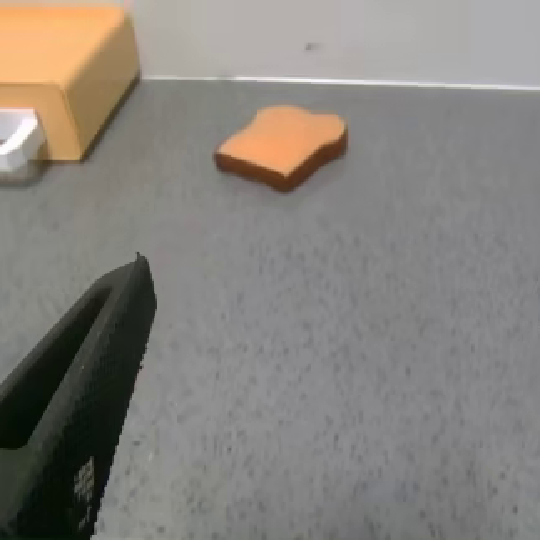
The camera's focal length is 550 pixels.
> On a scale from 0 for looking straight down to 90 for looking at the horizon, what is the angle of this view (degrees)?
50
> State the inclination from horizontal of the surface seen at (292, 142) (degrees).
2
